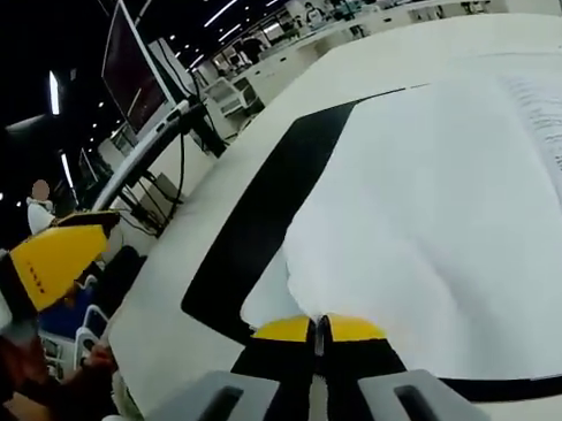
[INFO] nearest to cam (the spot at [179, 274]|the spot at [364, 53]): the spot at [179, 274]
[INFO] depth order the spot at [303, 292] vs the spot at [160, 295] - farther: the spot at [160, 295]
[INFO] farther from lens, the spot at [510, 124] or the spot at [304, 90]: the spot at [304, 90]
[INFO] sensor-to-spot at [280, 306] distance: 15.1 cm
